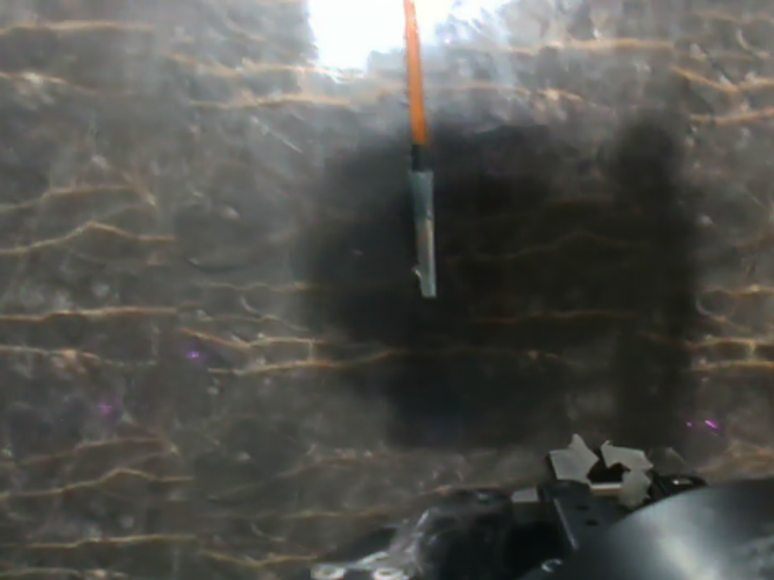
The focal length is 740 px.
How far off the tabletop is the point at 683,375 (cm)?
0.0 cm
